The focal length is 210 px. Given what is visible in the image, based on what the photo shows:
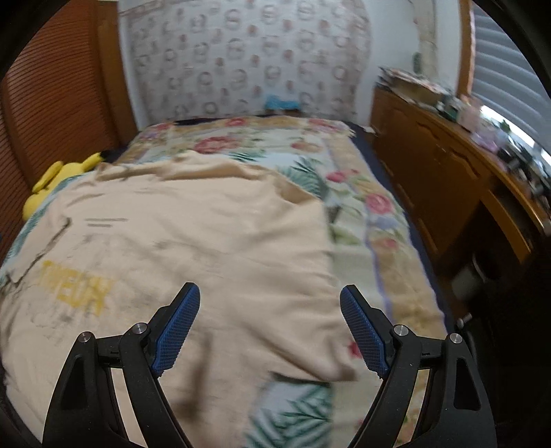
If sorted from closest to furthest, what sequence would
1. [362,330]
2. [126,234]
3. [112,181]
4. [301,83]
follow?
[362,330] < [126,234] < [112,181] < [301,83]

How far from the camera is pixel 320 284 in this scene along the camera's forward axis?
168mm

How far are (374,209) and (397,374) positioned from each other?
0.677m

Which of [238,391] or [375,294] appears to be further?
[375,294]

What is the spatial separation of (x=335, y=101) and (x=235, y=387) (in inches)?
83.23

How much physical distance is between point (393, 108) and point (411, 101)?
25.9 centimetres

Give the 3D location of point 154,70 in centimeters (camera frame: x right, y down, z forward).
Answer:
(-115.6, -158.1, 144.5)

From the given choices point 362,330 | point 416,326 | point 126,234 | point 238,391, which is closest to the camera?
point 362,330

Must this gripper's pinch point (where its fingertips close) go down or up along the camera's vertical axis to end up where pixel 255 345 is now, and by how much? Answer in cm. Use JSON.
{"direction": "down", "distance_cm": 4.6}

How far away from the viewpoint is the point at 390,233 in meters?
0.563

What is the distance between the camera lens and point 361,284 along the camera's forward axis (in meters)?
0.451

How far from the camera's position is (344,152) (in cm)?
93.3

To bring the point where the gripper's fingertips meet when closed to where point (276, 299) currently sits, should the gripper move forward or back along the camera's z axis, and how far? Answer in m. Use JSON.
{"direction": "forward", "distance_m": 0.029}

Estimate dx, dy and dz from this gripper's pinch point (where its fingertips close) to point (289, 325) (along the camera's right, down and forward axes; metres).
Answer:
(0.013, 0.034, 0.015)

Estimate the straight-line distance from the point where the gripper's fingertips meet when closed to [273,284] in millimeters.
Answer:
39

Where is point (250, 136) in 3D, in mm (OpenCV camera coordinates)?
(-105, -506, 1084)

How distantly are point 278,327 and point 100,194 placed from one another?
0.371 m

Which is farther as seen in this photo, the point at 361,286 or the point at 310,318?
the point at 361,286

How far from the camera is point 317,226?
21.5 centimetres

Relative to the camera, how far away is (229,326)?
0.473 ft

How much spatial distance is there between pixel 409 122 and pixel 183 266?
5.239 ft

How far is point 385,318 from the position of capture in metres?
0.078

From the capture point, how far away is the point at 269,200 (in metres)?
0.245

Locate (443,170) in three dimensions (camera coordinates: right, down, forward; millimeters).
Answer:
(946, -320, 838)

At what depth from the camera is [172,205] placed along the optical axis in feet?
0.822

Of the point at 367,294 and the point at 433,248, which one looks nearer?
the point at 367,294

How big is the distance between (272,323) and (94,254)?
0.760 ft
